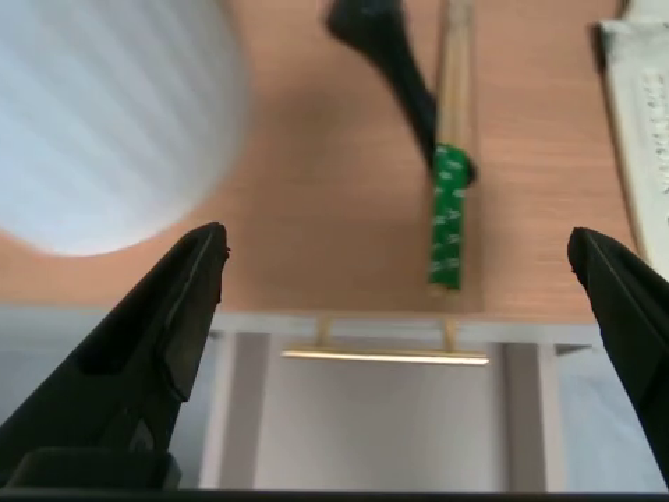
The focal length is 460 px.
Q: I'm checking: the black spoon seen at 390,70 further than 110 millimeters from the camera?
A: yes
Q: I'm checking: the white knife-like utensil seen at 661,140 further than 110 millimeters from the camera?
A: yes
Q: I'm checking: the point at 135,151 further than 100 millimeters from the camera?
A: yes
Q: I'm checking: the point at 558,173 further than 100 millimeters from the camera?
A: yes
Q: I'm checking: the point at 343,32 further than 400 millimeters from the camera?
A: no
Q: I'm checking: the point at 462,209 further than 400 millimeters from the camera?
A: no
